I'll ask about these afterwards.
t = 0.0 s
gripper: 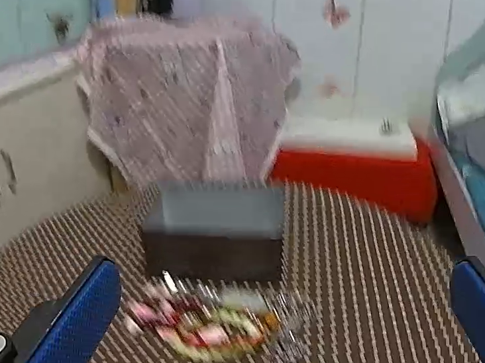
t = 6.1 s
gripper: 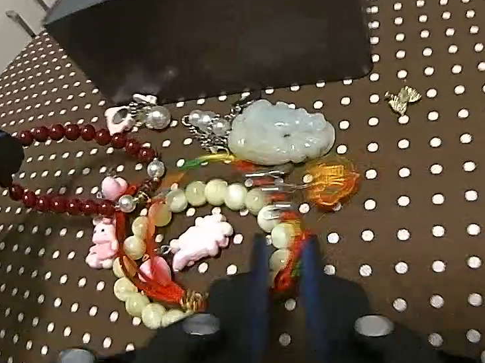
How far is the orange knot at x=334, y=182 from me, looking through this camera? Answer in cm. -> about 14.2 cm
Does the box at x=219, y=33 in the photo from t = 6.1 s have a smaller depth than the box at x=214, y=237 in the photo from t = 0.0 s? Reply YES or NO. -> YES
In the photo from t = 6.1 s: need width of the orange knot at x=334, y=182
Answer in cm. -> about 1.9 cm
